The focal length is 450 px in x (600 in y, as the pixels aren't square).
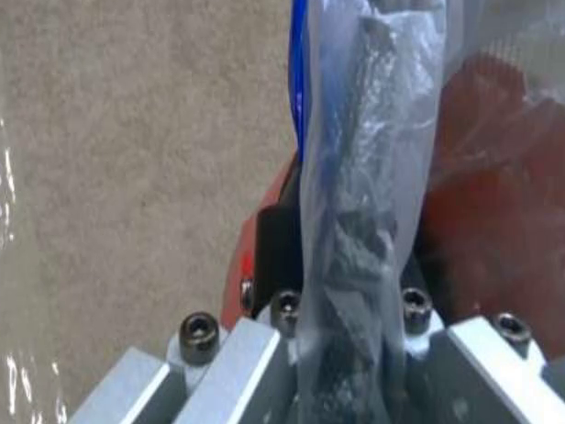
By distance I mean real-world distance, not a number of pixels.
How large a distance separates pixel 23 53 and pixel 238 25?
0.249 m

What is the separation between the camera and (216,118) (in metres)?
0.517

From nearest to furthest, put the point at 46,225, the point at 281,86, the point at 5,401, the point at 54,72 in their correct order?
1. the point at 5,401
2. the point at 46,225
3. the point at 54,72
4. the point at 281,86

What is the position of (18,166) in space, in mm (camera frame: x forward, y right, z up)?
(444, -264, 34)

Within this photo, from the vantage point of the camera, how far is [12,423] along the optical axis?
1.232 feet

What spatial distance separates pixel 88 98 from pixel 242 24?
20.2cm

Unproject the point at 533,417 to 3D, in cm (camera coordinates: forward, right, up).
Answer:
(7.0, 3.9, -2.4)

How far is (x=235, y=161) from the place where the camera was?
0.506 meters

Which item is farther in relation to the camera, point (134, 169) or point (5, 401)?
point (134, 169)

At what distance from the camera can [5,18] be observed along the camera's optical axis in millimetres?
491

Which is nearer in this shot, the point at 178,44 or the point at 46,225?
the point at 46,225

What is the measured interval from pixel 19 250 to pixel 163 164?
5.91 inches

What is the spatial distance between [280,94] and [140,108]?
165mm

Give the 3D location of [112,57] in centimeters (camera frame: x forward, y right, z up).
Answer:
(50.9, -19.5, 13.3)

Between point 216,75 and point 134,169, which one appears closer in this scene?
point 134,169

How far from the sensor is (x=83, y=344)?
1.339 ft

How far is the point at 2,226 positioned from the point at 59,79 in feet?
0.446

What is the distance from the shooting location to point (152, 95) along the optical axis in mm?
506

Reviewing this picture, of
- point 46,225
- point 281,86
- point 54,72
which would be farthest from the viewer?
point 281,86

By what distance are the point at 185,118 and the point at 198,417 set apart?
45.7 cm

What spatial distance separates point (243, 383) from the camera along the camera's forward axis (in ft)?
0.259

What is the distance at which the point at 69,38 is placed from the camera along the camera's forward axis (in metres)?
0.504

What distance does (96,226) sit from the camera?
44.5 cm
